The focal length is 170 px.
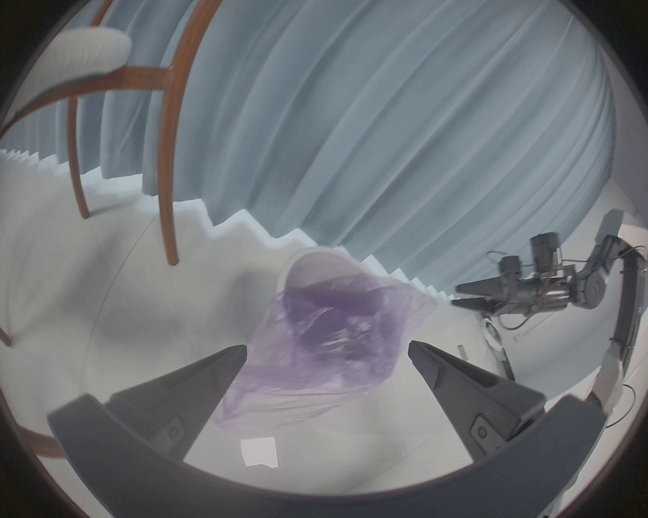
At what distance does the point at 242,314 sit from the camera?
386 millimetres

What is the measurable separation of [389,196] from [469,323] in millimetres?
1432

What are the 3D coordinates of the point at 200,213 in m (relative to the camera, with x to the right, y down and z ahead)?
(-0.390, -0.144, 0.477)

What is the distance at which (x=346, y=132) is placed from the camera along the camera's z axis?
0.357 m

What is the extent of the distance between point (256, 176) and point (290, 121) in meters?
0.182

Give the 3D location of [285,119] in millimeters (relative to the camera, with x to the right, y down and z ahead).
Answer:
(-93, -345, 355)

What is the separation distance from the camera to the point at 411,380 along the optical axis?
0.525m

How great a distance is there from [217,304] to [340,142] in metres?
0.486

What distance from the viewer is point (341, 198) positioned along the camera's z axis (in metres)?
0.523

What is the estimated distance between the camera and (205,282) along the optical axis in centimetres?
37.5

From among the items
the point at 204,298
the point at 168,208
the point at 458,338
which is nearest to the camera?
the point at 168,208

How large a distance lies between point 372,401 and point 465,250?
87.6 centimetres

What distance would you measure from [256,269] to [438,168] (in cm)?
63.6

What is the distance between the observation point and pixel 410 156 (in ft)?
1.246

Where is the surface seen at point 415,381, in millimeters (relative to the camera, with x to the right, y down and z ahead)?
(347, 461, 528)

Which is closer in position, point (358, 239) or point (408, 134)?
point (408, 134)

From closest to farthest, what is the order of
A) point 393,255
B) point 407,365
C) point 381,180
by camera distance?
point 381,180, point 407,365, point 393,255

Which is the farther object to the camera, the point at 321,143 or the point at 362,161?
the point at 362,161

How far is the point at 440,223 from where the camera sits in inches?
24.31

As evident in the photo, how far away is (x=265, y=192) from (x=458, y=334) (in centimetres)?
137.4

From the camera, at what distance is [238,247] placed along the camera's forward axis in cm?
49.4

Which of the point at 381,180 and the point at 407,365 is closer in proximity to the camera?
the point at 381,180

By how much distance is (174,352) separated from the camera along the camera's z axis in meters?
0.248
